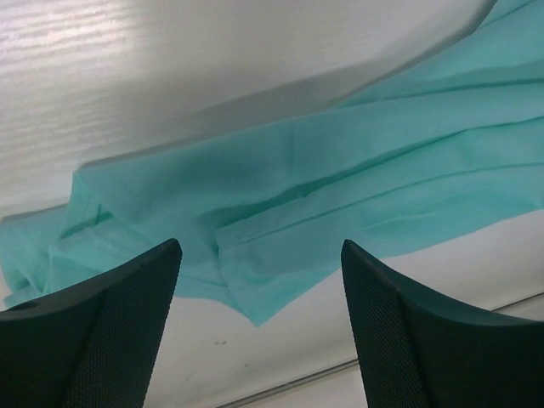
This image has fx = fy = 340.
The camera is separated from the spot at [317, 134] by 0.179 m.
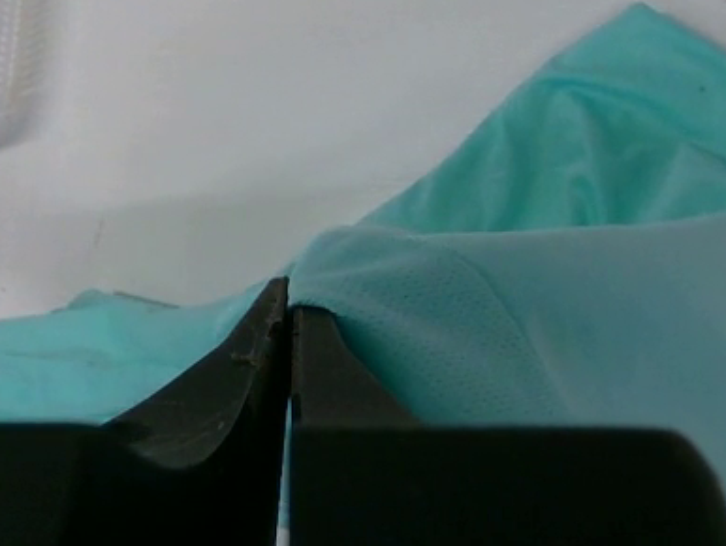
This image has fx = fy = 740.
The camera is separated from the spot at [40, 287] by 0.659 m.
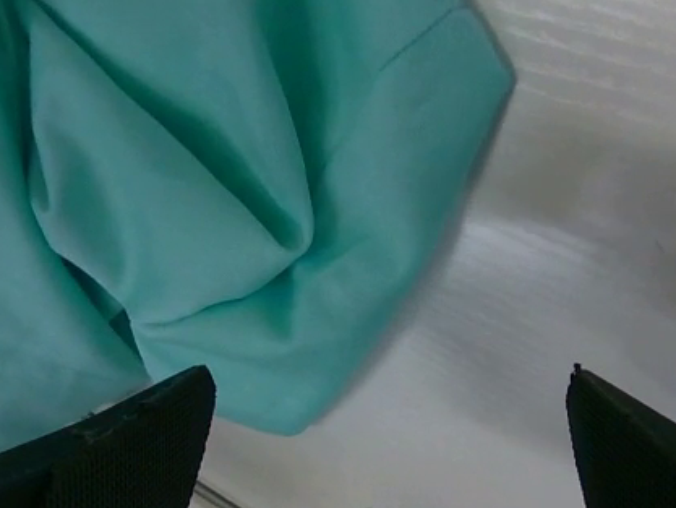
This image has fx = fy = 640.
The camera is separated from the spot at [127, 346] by 0.276 m.
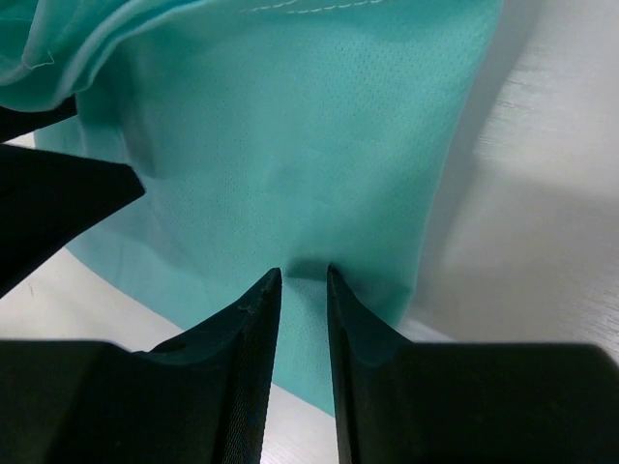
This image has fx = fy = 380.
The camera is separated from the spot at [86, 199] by 0.128 m.
